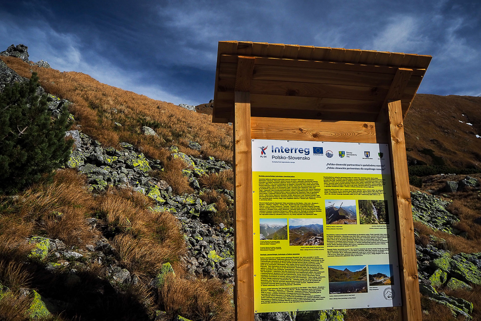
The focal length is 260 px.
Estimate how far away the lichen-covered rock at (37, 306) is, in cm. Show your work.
Opposite edges: (33, 290), (48, 315)
True span ≈ 28.2 cm
Span in pixels = √((48 - 33)² + (315 - 290)²) = 29 px
Depth = focal length · true span / span in pixels = 260 · 28.2 / 29 = 252.8 cm
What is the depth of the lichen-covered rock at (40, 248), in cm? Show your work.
Opposite edges: (40, 236), (40, 259)
True span ≈ 29.6 cm
Span in pixels = 259 - 236 = 23 px
Depth = focal length · true span / span in pixels = 260 · 29.6 / 23 = 334.6 cm
